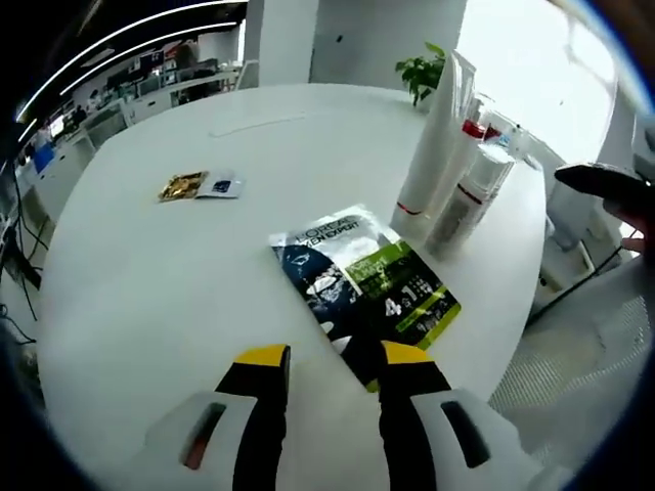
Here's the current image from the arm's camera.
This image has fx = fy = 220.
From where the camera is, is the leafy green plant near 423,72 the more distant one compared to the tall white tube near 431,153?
yes
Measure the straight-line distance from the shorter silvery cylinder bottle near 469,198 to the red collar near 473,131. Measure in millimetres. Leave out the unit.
77
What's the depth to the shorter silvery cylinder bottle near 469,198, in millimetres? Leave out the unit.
153
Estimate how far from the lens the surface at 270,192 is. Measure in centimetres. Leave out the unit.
24.9
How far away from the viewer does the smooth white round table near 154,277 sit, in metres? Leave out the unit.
0.155
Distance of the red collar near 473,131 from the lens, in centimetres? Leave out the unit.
15.8
